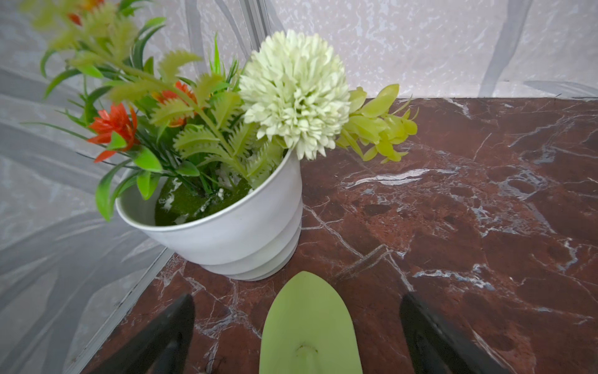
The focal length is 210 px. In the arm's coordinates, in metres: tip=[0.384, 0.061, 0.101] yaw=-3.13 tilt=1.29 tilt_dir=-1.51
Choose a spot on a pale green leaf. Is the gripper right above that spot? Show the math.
Pale green leaf: pixel (309, 326)
Where the gripper would land: (317, 352)
Error right in the picture: about -0.006 m
Error up in the picture: about 0.016 m
Picture right, in the arm's axes = (cos(yaw), sin(yaw)) = (cos(-3.13), sin(-3.13)) = (-1.000, -0.012)
Picture up, in the arm's axes = (-sin(yaw), cos(yaw)) = (0.012, -1.000)
Move = error right * picture right + error up * picture up = -0.006 * (-1.000, -0.012) + 0.016 * (0.012, -1.000) = (0.006, -0.016) m
Target = tip + move = (0.384, 0.061) + (0.006, -0.016) = (0.390, 0.045) m
Length of the move = sqrt(0.006^2 + (-0.016)^2) = 0.017 m
Lined up (within 0.02 m)? 0.017 < 0.02, so yes
